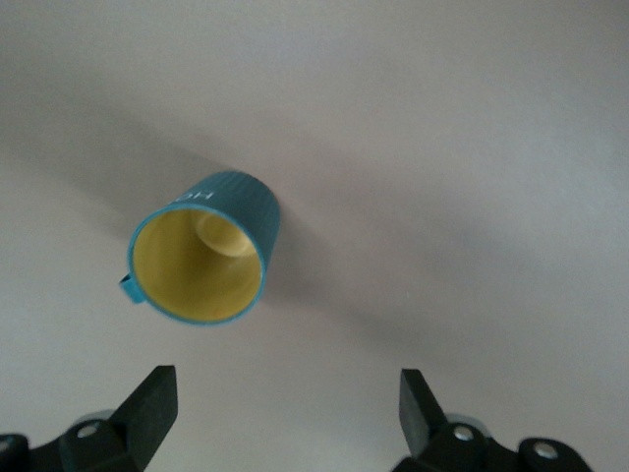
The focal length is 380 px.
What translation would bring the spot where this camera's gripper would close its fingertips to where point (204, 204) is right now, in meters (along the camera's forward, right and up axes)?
(0.052, -0.053, 0.079)

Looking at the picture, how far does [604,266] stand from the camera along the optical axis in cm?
31.7

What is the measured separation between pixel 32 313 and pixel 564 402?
1.724 ft

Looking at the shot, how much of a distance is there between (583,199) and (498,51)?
134mm

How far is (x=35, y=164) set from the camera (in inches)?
11.69

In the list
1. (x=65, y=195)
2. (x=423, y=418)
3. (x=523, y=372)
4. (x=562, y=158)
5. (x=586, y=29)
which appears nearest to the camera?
(x=423, y=418)

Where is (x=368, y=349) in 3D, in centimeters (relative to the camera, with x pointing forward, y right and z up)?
(35.9, 4.8, -10.6)

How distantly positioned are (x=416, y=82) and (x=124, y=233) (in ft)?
0.853

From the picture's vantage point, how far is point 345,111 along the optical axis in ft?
0.899

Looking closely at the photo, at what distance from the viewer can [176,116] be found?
0.279 metres

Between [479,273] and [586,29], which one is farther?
[479,273]

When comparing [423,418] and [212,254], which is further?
[212,254]

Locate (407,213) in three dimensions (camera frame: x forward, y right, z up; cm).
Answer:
(30.3, 7.2, 1.9)

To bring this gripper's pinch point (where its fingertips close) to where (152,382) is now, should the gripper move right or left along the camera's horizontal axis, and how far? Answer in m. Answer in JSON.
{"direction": "left", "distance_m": 0.047}

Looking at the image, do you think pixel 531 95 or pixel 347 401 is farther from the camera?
pixel 347 401

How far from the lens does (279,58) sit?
261 millimetres

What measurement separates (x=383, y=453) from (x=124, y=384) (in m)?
0.286

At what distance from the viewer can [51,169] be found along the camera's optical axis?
0.978 feet

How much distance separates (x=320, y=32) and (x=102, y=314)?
1.008 ft

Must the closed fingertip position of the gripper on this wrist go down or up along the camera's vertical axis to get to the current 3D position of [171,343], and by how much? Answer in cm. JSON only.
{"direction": "down", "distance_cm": 4.2}

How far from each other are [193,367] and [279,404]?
96mm

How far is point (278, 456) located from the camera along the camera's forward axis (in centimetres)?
42.3

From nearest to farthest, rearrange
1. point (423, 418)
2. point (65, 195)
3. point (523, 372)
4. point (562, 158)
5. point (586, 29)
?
1. point (423, 418)
2. point (586, 29)
3. point (562, 158)
4. point (65, 195)
5. point (523, 372)

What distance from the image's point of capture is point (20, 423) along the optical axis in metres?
0.414

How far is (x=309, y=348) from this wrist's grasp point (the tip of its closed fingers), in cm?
20.2

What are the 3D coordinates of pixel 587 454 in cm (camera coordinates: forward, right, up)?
(40.6, 29.1, -23.4)

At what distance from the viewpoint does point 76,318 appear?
0.355 m
